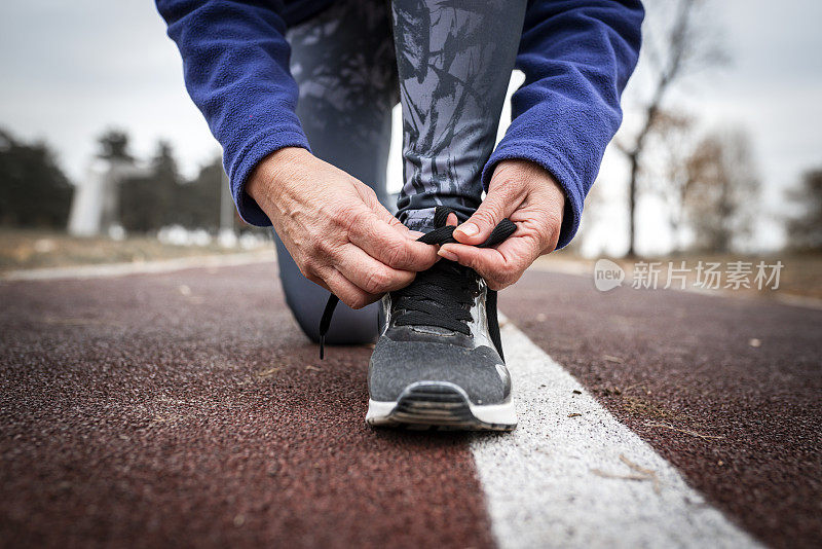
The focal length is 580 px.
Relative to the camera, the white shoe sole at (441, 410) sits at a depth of 39 cm.
